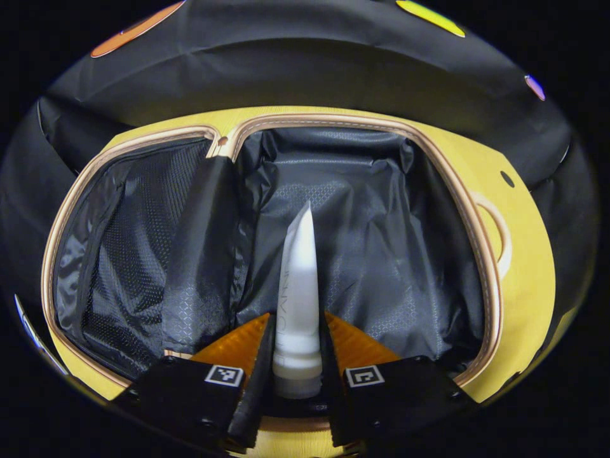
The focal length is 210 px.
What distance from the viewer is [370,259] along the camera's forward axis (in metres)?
0.18

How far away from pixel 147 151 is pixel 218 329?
0.743 ft

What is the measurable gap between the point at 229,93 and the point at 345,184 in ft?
0.94

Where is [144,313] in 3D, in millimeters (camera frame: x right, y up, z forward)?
(-131, -78, 111)

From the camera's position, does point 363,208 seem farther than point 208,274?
Yes

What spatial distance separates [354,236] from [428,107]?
36.7 centimetres

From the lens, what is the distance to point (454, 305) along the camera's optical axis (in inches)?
5.14

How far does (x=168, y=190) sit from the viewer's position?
0.15 metres

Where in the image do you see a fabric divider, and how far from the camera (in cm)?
(202, 249), 10.6 cm

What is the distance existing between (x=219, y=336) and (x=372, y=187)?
21.5 centimetres

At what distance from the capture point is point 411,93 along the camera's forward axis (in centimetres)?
25.6

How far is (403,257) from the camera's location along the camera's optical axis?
17.7 cm

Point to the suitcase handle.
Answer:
[501,225]

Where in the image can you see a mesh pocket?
(132,235)

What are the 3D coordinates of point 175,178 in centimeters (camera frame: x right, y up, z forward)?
(-12.0, 5.4, 15.4)

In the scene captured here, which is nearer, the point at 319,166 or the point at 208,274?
the point at 208,274

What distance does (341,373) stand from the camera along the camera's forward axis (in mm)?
64

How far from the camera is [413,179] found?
20.4cm

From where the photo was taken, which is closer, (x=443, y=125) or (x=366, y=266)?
(x=366, y=266)

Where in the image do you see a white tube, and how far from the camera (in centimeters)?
(298, 286), 12.7 centimeters

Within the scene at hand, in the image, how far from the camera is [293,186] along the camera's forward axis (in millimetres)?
205
